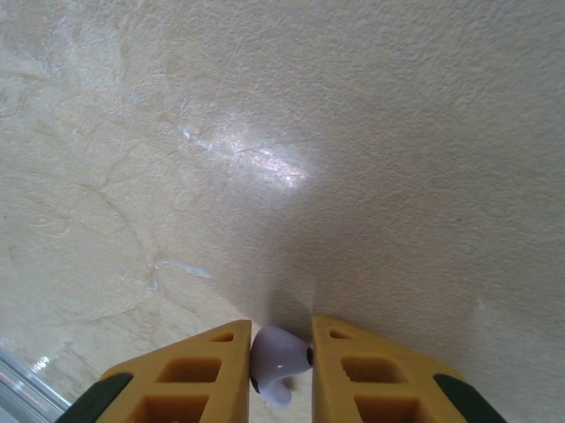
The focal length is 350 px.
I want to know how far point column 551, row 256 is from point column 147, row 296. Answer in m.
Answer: I get 0.109 m.
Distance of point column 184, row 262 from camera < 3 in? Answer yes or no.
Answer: No
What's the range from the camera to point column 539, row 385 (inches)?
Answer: Somewhere near 2.8 in.
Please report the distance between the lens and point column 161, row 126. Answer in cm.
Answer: The depth is 8.3 cm.
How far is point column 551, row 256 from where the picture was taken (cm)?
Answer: Depth: 6.1 cm.
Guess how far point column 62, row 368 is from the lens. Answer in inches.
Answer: About 6.6 in.
